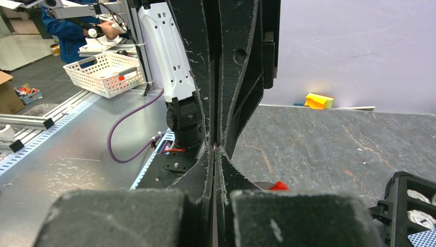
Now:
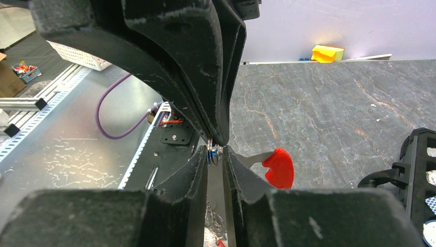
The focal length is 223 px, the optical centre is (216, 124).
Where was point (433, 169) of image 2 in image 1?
[413, 209]
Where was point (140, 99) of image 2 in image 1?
[145, 127]
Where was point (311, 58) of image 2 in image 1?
[305, 104]
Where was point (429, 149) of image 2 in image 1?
[409, 191]
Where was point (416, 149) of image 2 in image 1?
[397, 189]
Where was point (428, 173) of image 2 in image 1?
[409, 212]
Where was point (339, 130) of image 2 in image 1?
[330, 170]
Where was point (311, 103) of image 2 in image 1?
[304, 143]
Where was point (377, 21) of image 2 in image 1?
[361, 78]
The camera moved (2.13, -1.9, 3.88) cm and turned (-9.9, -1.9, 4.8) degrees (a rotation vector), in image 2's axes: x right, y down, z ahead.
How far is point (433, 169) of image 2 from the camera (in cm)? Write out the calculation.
Same point in image 1: (413, 209)
Lens distortion: small
With the camera's turn undone = (413, 209) rotated by (9.9, 1.9, -4.8) degrees = (422, 153)
Shift in y = 153 − 169 = -16 px
Pixels from centre = 153 − 124 = 29 px
Depth = (focal length × move down − pixels from centre × move ahead) ÷ shift = (223 × (-1.9) − 29 × 3.88) ÷ (-16) = (-423.7 − 112.52) ÷ (-16) = -536.22 ÷ (-16) = 33.5 cm
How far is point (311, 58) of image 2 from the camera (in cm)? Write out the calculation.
Same point in image 1: (305, 104)
Lens distortion: small
With the camera's turn undone = (305, 104) rotated by (9.9, 1.9, -4.8) degrees = (313, 55)
Shift in y = 55 − 58 = -3 px, too small to triangulate
Depth ≈ 68.8 cm
